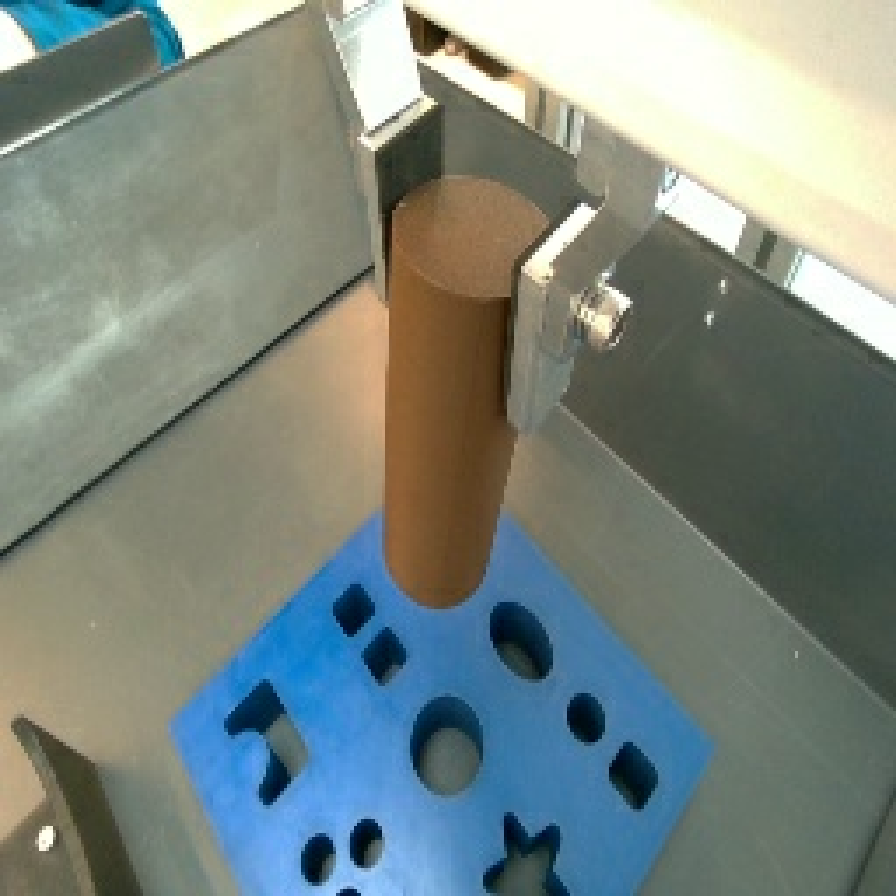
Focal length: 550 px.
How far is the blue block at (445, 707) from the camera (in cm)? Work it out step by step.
Actual span ≈ 29.8 cm
Endpoints: (183, 707), (677, 707)
Apparent span = 677 - 183 = 494 px
Distance = focal length × actual span / apparent span = 550 × 29.8 / 494 = 33.2 cm
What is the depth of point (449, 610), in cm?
35.6
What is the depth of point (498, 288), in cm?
11.9
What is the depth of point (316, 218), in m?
0.57
